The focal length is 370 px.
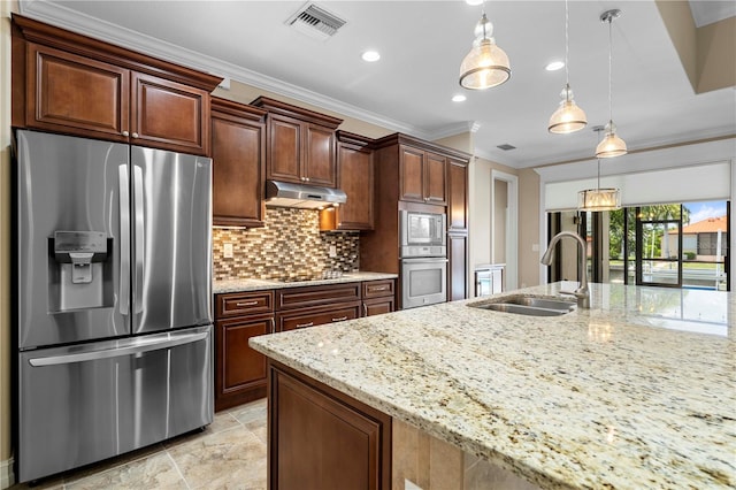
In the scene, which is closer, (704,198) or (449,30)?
(449,30)

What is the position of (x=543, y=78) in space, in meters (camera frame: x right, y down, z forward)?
(1.61, -1.52, 3.42)

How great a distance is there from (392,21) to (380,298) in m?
2.31

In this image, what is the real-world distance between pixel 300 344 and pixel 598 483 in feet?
2.74

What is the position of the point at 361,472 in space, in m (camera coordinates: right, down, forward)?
(-0.02, 0.55, 0.90)

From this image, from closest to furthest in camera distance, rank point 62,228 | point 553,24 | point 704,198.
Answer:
1. point 62,228
2. point 553,24
3. point 704,198

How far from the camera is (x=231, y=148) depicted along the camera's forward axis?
9.57ft

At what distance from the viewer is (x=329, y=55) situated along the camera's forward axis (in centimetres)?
299

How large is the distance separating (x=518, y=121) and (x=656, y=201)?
8.75 ft

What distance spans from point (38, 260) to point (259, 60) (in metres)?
2.14

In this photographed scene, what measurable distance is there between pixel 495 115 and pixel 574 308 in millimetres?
3194

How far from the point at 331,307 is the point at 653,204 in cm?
518

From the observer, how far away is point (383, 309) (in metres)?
3.67

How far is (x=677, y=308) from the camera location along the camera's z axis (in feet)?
5.91

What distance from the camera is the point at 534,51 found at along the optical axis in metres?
2.94

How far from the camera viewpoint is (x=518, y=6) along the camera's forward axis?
2.39m

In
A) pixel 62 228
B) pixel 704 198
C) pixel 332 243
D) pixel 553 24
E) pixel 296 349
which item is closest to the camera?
pixel 296 349

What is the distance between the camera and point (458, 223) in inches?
176

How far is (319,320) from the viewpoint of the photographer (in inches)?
123

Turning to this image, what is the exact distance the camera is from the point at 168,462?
2059mm

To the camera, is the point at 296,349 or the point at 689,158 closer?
the point at 296,349

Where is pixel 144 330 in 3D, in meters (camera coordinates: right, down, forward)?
(-1.27, 0.49, 2.12)

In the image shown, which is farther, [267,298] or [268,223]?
[268,223]
